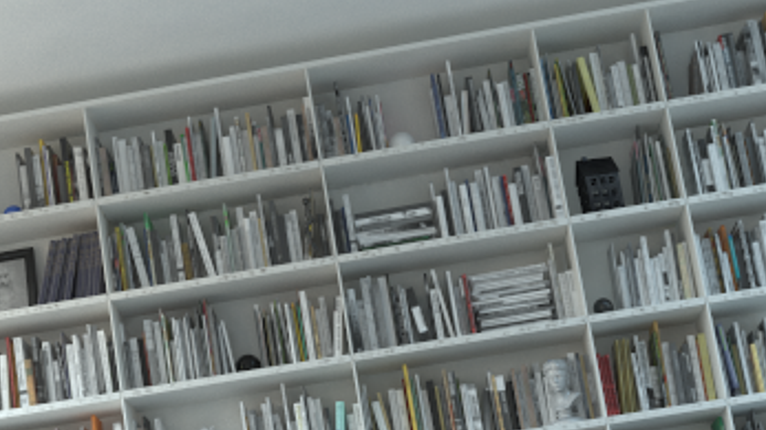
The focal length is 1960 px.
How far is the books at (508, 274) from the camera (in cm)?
718.7
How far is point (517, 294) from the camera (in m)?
7.159
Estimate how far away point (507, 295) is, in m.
7.169
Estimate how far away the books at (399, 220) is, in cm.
728.2
